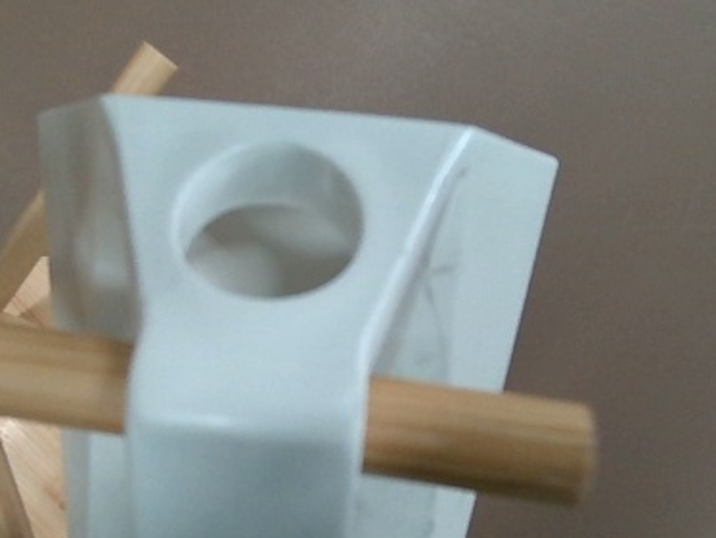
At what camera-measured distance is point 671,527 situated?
0.395 metres

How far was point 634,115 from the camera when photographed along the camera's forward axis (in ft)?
1.354

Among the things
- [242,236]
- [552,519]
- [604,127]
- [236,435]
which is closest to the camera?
[236,435]

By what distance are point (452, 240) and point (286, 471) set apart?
0.041 metres

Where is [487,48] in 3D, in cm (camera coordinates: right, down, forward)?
(6.5, -11.0, 39.2)

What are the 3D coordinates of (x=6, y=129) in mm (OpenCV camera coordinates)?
(-153, -61, 320)

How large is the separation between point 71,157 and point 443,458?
0.068 meters

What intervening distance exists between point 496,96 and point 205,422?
338 millimetres

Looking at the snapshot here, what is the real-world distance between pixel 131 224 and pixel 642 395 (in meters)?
0.361

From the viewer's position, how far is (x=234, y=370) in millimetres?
83

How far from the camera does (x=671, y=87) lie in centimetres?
42.1

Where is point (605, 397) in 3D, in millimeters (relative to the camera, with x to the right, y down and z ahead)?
(129, 68, 391)

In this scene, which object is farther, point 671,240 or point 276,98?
point 671,240

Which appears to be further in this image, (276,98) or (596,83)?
(596,83)

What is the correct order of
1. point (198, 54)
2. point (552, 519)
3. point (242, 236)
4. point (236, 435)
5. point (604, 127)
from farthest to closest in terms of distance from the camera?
point (604, 127) → point (552, 519) → point (198, 54) → point (242, 236) → point (236, 435)

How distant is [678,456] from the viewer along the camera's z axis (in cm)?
40.0

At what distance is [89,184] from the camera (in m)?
0.104

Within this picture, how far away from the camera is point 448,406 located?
0.275ft

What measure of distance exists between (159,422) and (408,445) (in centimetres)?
2.8

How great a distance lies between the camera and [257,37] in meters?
0.358

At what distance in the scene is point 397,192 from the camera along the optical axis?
3.83 inches

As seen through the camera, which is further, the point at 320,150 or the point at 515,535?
the point at 515,535

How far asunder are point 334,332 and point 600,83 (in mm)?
362
